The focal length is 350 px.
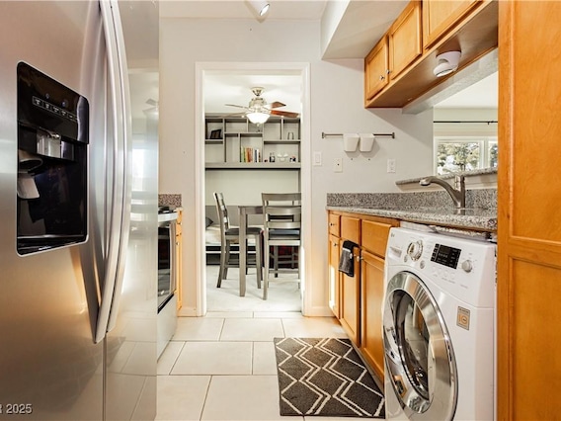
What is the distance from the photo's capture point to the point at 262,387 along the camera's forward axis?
1.81 meters

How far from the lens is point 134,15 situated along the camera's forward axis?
1125mm

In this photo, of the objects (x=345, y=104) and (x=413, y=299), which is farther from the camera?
(x=345, y=104)

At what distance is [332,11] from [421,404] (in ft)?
8.00

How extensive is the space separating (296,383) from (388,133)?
6.78ft

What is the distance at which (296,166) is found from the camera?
5916 mm

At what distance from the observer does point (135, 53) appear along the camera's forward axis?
114 centimetres

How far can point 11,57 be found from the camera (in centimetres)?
62

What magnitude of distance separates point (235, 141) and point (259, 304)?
3.59 meters

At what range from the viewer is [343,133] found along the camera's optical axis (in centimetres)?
292

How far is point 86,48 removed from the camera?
0.85 meters

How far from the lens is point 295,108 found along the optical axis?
587cm

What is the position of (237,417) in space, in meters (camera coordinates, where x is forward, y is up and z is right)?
(1.56, -0.91, -0.19)

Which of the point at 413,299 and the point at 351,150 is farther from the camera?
the point at 351,150

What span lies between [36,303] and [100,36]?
2.12 feet

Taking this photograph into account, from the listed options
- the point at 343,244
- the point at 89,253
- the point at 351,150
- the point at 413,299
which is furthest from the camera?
the point at 351,150

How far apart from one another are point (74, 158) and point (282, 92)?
14.7ft

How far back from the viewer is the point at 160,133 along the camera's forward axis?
289 centimetres

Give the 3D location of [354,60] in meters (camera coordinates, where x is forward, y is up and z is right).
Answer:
(2.91, 1.25, 0.62)

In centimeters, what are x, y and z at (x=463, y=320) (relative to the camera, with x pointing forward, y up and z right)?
(92, -29, 49)

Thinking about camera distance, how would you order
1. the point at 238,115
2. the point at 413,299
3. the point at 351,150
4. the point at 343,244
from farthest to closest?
1. the point at 238,115
2. the point at 351,150
3. the point at 343,244
4. the point at 413,299

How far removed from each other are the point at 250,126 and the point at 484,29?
4.94m

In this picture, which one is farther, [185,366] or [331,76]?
[331,76]
